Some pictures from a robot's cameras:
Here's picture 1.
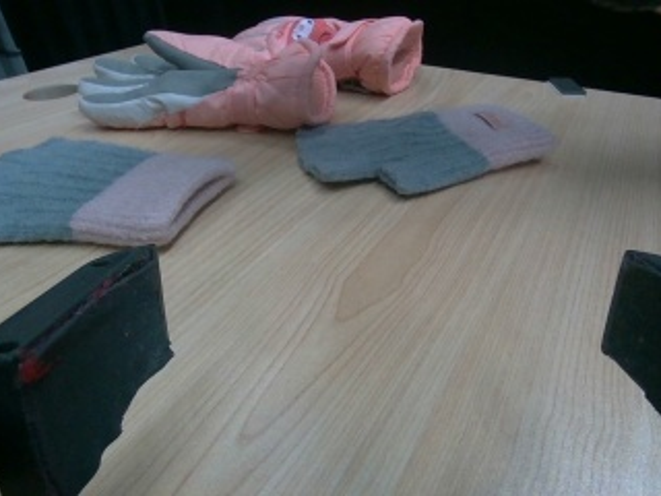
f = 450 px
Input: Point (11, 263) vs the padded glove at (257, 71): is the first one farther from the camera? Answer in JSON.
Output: {"estimate": false}
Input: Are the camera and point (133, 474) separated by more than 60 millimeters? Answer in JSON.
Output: {"estimate": true}
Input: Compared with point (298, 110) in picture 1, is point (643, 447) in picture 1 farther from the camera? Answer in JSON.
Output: {"estimate": false}
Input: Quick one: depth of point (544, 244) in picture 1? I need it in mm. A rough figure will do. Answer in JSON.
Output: {"estimate_mm": 218}
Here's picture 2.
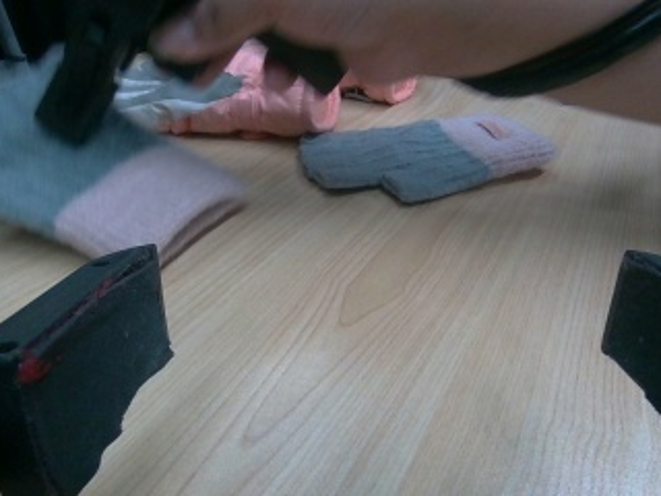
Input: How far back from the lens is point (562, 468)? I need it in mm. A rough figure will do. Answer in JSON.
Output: {"estimate_mm": 132}
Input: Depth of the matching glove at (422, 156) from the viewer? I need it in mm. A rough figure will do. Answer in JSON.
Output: {"estimate_mm": 288}
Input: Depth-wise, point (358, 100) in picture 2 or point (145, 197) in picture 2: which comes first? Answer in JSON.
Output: {"estimate": "point (145, 197) in picture 2"}
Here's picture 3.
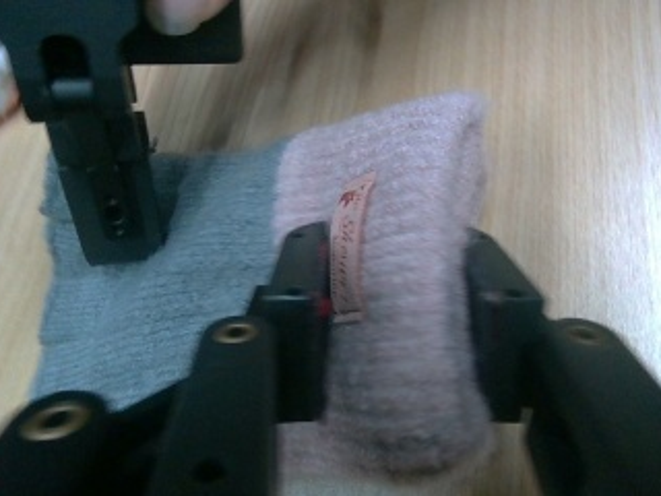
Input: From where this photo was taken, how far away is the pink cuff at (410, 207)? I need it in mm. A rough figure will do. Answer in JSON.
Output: {"estimate_mm": 93}
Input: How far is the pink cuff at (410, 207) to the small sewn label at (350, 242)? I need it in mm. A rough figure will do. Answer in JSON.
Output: {"estimate_mm": 14}
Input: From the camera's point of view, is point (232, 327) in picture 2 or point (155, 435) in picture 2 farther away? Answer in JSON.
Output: {"estimate": "point (232, 327) in picture 2"}
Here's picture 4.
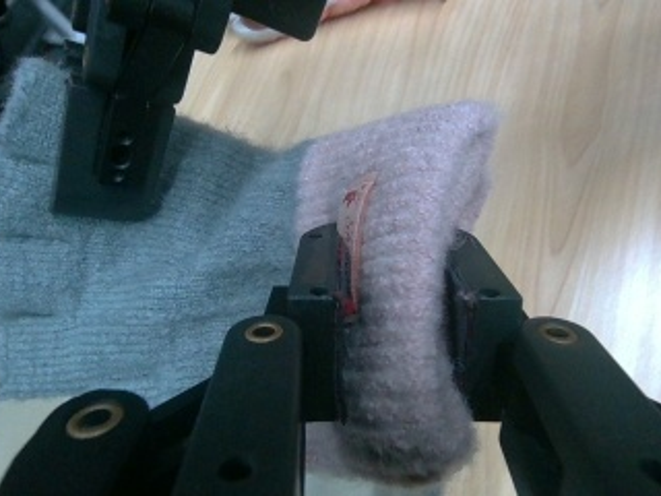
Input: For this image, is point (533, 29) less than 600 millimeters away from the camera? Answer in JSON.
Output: {"estimate": true}
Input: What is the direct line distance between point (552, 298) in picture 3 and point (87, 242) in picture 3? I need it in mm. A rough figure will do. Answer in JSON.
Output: {"estimate_mm": 127}
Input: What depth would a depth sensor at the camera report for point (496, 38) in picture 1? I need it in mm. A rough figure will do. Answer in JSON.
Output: {"estimate_mm": 672}
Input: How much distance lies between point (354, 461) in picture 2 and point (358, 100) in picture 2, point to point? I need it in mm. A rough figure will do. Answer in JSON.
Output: {"estimate_mm": 348}
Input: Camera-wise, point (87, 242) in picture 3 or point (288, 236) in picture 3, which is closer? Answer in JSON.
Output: {"estimate": "point (288, 236) in picture 3"}
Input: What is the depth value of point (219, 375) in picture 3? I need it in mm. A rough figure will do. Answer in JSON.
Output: {"estimate_mm": 63}
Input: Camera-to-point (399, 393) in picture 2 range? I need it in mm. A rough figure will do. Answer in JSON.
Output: {"estimate_mm": 155}
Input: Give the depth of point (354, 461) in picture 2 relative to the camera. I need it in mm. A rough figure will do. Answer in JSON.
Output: {"estimate_mm": 135}
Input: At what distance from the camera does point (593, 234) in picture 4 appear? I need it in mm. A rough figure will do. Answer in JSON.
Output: {"estimate_mm": 247}
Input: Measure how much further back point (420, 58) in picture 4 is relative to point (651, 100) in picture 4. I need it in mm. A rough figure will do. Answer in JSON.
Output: {"estimate_mm": 67}
